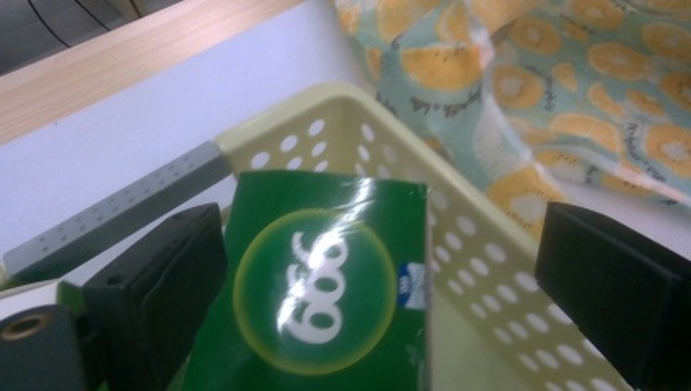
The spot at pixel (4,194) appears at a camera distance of 22.2 cm.
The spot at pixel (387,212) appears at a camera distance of 13.2 cm.
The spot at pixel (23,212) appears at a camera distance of 21.8 cm.
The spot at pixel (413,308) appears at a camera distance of 11.7 cm.
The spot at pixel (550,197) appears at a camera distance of 18.0 cm.
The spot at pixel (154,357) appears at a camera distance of 6.0 cm.
